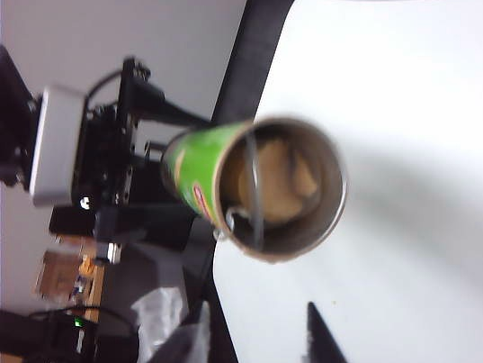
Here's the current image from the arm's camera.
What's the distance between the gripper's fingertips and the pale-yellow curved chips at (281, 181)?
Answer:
Approximately 11.5 cm.
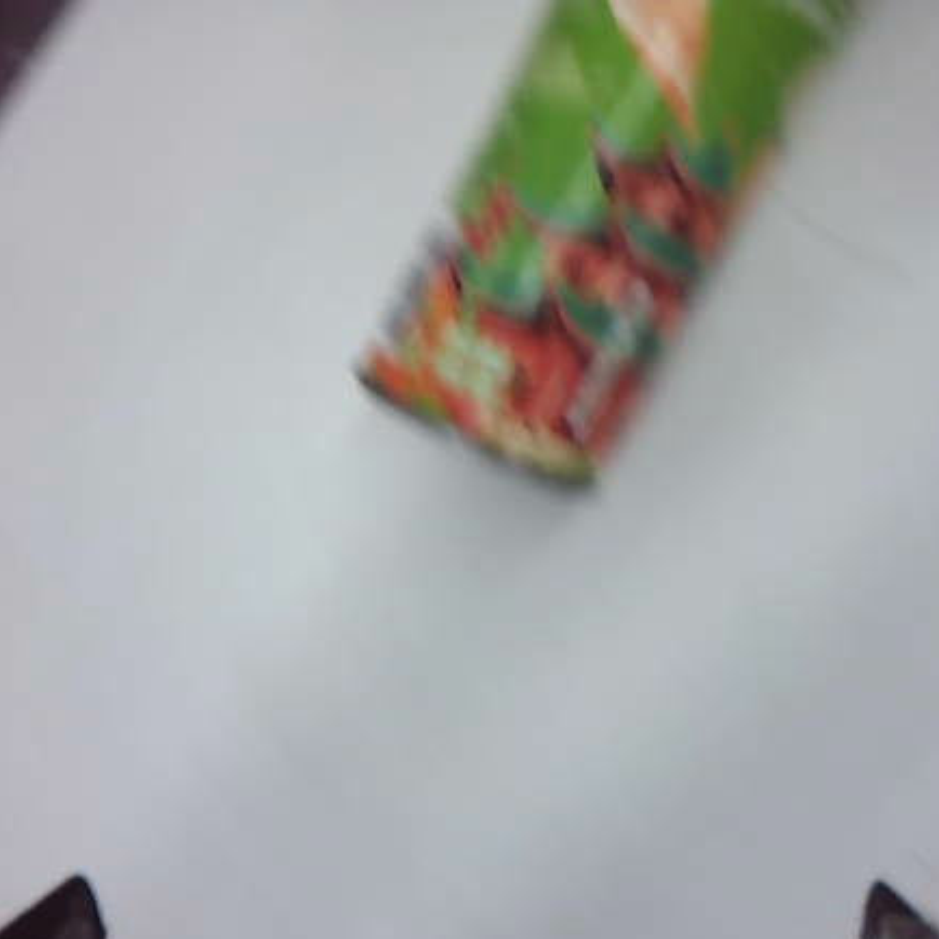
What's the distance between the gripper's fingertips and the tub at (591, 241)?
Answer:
Approximately 14.7 cm.
